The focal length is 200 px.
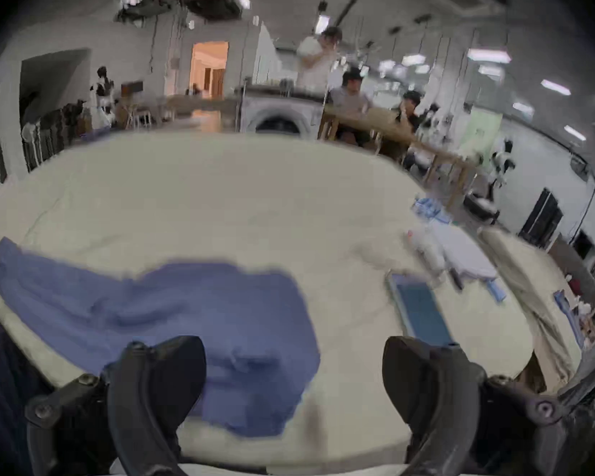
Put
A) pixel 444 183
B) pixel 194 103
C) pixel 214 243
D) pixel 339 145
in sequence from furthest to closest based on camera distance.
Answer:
pixel 444 183 → pixel 194 103 → pixel 339 145 → pixel 214 243

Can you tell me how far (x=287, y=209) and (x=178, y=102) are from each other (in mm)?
1593

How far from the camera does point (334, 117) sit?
4.464 feet

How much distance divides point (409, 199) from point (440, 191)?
143.37 inches

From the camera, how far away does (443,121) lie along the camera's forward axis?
4.561 metres

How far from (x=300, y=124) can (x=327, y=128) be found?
0.258 meters

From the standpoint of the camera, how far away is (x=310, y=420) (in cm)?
13.5

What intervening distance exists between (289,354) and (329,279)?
0.125m

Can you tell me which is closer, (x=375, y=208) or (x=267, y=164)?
(x=375, y=208)

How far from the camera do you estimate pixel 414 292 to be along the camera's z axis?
0.270 meters

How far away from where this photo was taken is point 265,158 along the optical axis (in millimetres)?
625

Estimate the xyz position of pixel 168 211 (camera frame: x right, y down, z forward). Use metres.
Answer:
(-0.236, -0.051, 0.323)

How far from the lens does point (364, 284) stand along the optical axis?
0.921ft

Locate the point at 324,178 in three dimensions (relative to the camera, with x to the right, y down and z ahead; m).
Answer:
(0.079, -0.174, 0.573)

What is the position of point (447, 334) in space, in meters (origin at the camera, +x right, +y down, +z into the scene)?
(0.214, 0.134, 0.216)

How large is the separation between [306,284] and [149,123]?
5.068 metres

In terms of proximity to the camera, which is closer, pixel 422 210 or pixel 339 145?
pixel 422 210

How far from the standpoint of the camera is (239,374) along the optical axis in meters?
0.156

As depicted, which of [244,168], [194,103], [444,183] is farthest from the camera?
[444,183]

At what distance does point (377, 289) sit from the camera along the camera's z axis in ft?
0.910

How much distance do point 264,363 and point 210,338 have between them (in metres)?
0.058

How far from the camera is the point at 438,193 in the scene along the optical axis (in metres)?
3.097

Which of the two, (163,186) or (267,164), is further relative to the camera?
(267,164)
